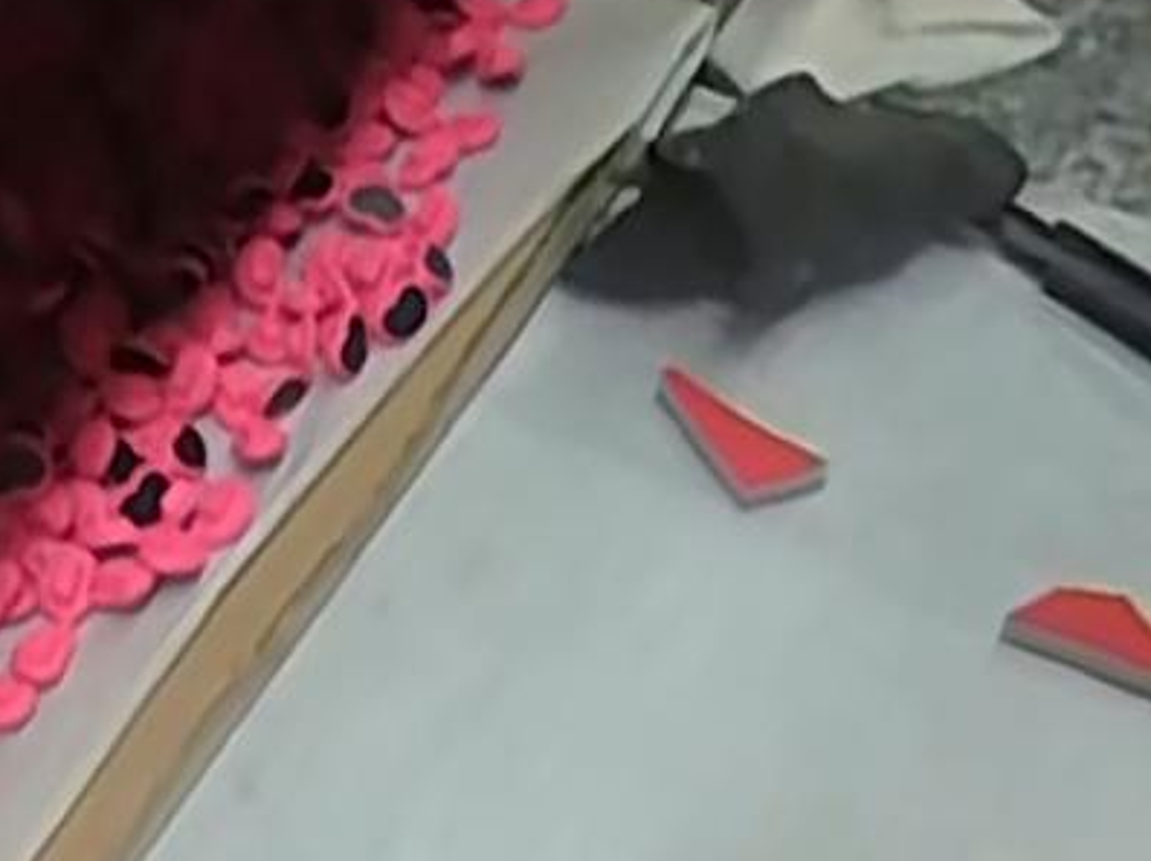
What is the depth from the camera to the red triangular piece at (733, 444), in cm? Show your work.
Edge pixels: (658, 379), (824, 482)
Physical size across the line of sight ≈ 3.5 cm
Size in pixels = sqrt((824 - 658)^2 + (482 - 379)^2) = 195 px
Focal length ≈ 2160 px
Distance = focal length * physical size / size in pixels = 2160 * 3.5 / 195 = 38.8 cm
